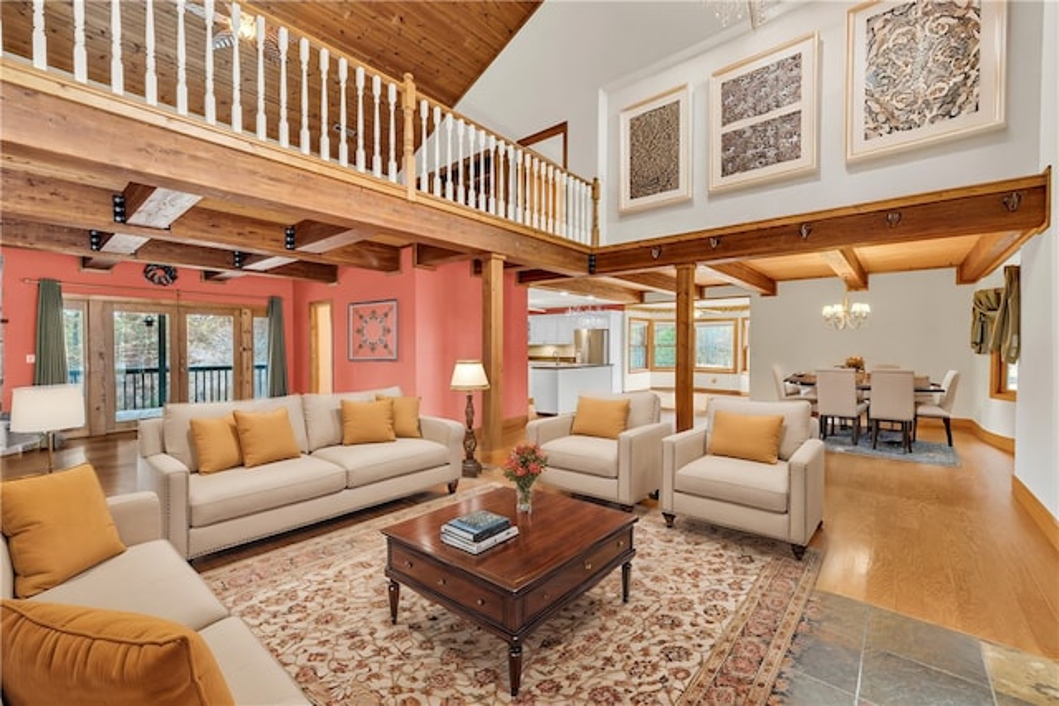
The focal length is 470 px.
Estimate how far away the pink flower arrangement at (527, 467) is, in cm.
235.2
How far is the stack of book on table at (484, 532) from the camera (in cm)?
210.0
